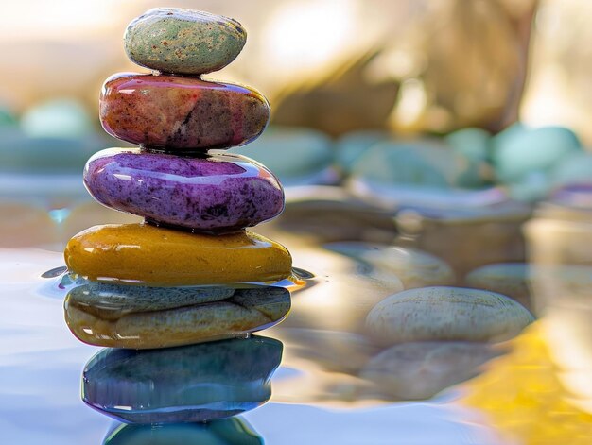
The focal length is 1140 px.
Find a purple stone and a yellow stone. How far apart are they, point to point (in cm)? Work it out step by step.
Purple stone: at (184, 188), depth ≈ 39.9 cm
Yellow stone: at (174, 256), depth ≈ 40.2 cm
Gap in the image plane ≈ 2.4 cm
Depth gap = 40.2 - 39.9 = 0.3 cm
Total distance = √(gap in the image plane² + depth gap²) = √(2.4² + 0.3²) = 2.4 cm
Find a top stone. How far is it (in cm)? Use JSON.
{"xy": [183, 41], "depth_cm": 39.7}
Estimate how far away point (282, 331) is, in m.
0.391
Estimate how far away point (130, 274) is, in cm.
39.8
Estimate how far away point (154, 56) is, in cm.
40.0
